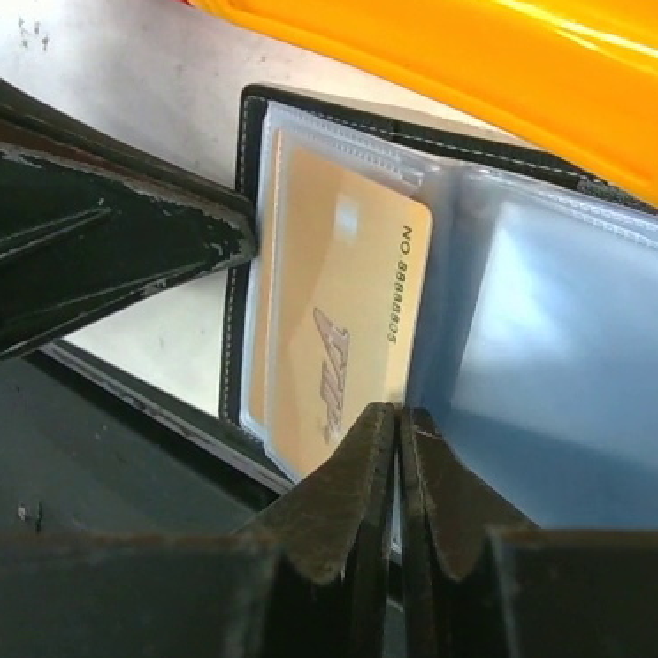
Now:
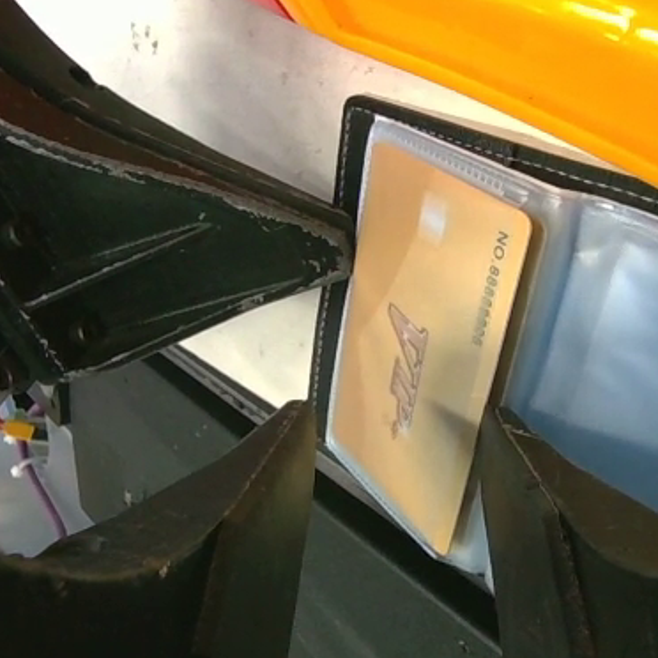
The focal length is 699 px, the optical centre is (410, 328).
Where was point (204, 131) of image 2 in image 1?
[100, 122]
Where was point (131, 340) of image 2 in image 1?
[29, 329]
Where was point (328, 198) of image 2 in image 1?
[228, 185]
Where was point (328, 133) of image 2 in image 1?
[224, 122]
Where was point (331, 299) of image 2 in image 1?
[231, 281]
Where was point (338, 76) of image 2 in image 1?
[233, 67]
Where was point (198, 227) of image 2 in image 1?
[98, 212]
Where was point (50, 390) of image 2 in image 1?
out of view
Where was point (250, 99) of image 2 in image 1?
[145, 92]
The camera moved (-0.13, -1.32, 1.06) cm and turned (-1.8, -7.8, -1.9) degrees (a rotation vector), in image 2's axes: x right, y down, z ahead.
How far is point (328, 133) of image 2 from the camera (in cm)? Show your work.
Match in image 1: (224, 122)
Lens distortion: small
With the camera's turn undone = (224, 122) rotated by (1.8, 7.8, 1.9) degrees = (329, 99)
Parallax in y = 99 - 133 = -34 px
Pixels from centre = 99 - 328 = -229 px
Depth = (focal length × move down - pixels from centre × move ahead) / parallax = (699 × (-1.32) - (-229) × 1.06) / (-34) = (-922.68 - (-242.74)) / (-34) = -679.94 / (-34) = 20.0 cm
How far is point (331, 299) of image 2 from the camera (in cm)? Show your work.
Match in image 1: (231, 281)
Lens distortion: small
With the camera's turn undone = (231, 281) rotated by (1.8, 7.8, 1.9) degrees = (331, 256)
Parallax in y = 256 - 299 = -43 px
Pixels from centre = 256 - 328 = -72 px
Depth = (focal length × move down - pixels from centre × move ahead) / parallax = (699 × (-1.32) - (-72) × 1.06) / (-43) = (-922.68 - (-76.32)) / (-43) = -846.36 / (-43) = 19.7 cm
